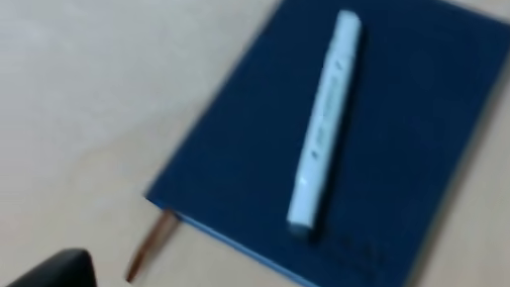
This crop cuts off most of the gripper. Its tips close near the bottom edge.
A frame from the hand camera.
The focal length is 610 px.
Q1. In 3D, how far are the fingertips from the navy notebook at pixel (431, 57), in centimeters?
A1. 28.3 cm.

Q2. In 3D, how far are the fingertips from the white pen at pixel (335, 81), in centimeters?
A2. 24.7 cm.

